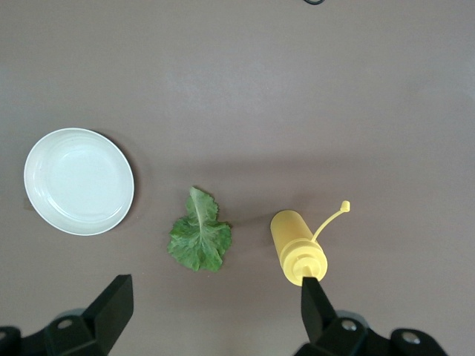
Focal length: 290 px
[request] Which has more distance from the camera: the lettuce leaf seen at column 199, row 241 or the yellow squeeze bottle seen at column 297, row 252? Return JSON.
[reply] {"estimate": "lettuce leaf"}
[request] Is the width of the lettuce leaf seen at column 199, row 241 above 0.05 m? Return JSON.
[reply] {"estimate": true}
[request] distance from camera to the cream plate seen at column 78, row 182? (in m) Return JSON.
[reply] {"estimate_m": 0.533}
